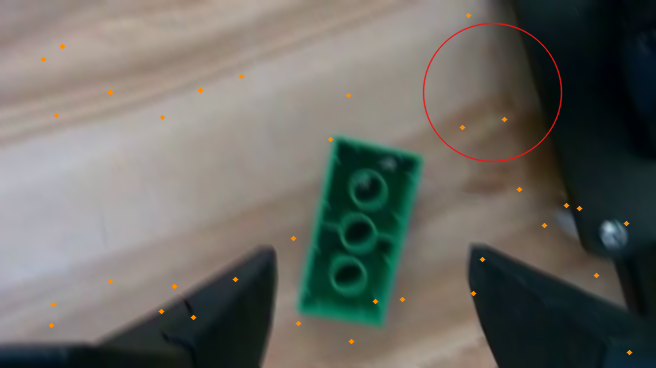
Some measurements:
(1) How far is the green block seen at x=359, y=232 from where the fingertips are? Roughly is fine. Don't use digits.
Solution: four centimetres
